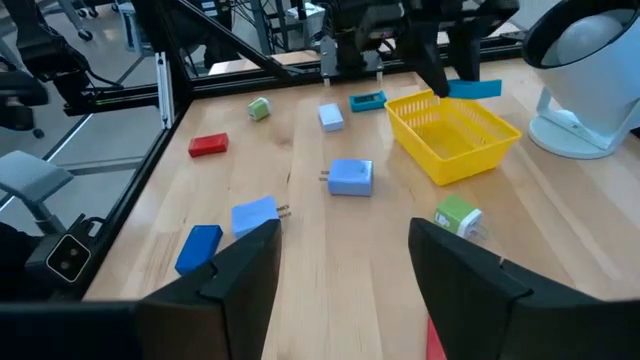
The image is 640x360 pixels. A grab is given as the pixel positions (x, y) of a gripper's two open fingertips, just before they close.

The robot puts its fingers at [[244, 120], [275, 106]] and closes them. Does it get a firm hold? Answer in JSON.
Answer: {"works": true}

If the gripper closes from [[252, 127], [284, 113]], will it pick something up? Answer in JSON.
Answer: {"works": false, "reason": "misses"}

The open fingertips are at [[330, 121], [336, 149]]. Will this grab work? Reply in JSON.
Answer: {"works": false, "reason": "finger_hits_object"}

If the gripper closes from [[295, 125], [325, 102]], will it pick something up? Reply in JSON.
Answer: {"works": false, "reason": "misses"}

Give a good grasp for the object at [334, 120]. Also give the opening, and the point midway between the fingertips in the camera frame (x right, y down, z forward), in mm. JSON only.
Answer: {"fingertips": [[315, 123], [345, 116]], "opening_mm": 55, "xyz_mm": [20, -101, 563]}

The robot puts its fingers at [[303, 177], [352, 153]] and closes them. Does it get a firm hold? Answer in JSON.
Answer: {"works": false, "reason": "misses"}

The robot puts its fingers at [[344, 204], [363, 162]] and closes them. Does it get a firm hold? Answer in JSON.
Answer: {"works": true}

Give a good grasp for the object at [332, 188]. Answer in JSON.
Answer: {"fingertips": [[326, 198], [374, 168]]}

